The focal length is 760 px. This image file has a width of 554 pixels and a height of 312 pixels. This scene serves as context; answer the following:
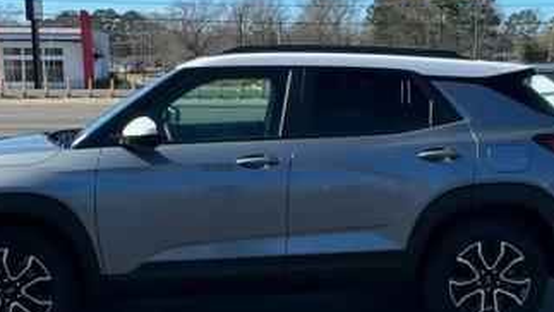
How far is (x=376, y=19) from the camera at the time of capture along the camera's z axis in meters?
76.8

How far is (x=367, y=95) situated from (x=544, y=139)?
111 centimetres

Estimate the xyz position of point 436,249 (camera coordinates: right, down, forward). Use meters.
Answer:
(0.98, 0.57, 4.69)

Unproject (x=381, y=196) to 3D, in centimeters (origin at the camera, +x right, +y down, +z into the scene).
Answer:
(61, 24, 449)

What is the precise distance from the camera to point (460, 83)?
15.4 feet

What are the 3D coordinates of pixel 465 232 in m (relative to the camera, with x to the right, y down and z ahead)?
(1.14, 0.47, 4.65)

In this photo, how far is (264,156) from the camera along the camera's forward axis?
4.37 meters

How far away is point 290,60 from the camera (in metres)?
4.62

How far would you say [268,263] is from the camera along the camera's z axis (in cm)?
443

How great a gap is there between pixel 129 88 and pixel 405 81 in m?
54.9

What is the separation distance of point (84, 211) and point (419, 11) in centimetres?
8010

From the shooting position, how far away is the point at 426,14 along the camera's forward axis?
8056cm

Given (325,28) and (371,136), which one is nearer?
(371,136)

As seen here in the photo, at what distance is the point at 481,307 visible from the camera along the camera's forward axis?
471 centimetres

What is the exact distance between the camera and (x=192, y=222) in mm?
4328

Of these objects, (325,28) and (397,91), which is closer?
(397,91)

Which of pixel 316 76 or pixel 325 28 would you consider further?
pixel 325 28

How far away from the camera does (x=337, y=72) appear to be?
4.59 m

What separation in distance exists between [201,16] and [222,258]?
73812 millimetres

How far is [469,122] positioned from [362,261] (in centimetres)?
105

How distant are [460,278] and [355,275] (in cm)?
67
